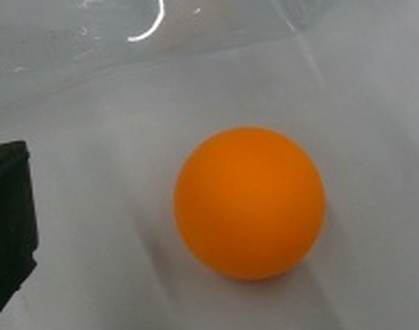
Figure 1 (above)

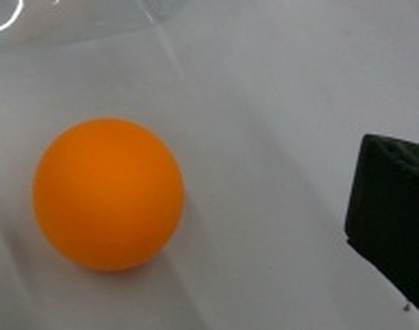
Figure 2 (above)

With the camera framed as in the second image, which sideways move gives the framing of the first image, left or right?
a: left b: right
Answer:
a
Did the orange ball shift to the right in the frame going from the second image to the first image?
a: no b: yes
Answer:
b
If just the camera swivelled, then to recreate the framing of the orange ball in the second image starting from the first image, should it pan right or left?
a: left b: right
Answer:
b
